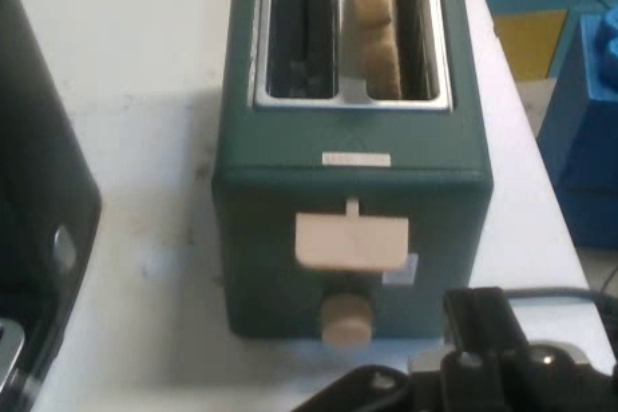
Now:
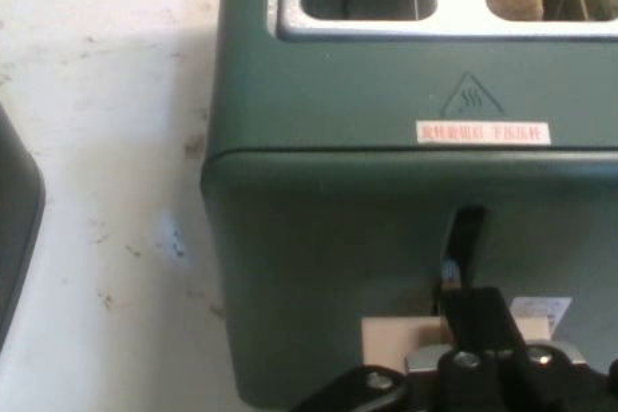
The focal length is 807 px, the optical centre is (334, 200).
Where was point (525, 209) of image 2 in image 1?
[380, 199]
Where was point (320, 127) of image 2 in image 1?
[273, 156]
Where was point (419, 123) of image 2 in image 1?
[323, 153]
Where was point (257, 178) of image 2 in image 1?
[240, 182]
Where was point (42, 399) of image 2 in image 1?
[102, 333]
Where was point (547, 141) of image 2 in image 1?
[388, 164]
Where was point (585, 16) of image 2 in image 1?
[429, 95]
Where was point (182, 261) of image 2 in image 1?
[193, 248]
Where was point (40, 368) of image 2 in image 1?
[101, 314]
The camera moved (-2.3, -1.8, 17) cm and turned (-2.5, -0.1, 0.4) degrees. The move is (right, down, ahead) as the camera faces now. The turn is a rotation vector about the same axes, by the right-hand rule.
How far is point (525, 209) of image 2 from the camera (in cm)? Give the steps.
Same point in image 1: (380, 199)
Lens distortion: small
Without the rotation = (380, 199) rotated by (2.5, 0.1, -0.4) degrees = (381, 163)
Shift in x = 381 - 525 = -144 px
Pixels from centre = 381 - 334 = 47 px
Depth = (focal length × move right - pixels from centre × move ahead) / shift = (807 × (-2.3) - 47 × 17) / (-144) = (-1856.1 - 799) / (-144) = -2655.1 / (-144) = 18.4 cm
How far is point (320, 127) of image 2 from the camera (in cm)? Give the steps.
Same point in image 1: (273, 156)
Lens distortion: small
Without the rotation = (273, 156) rotated by (2.5, 0.1, -0.4) degrees = (274, 121)
Shift in x = 274 - 320 = -46 px
Pixels from centre = 274 - 334 = -60 px
Depth = (focal length × move right - pixels from centre × move ahead) / shift = (807 × (-2.3) - (-60) × 17) / (-46) = (-1856.1 - (-1020)) / (-46) = -836.1 / (-46) = 18.2 cm
